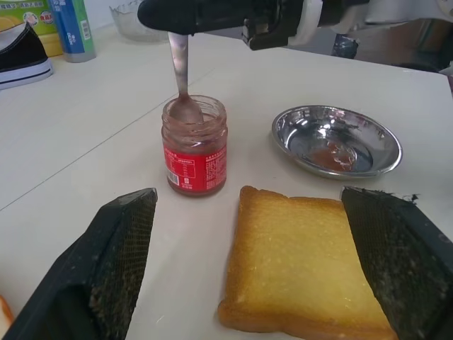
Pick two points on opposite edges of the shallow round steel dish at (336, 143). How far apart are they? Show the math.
Actual size ~ 13.4 cm
Opposite edges: (272, 130), (401, 156)
Size in pixels = sqrt((401 - 272)**2 + (156 - 130)**2) = 132 px
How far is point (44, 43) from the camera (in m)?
0.526
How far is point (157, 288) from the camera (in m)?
0.193
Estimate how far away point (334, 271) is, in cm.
18.2
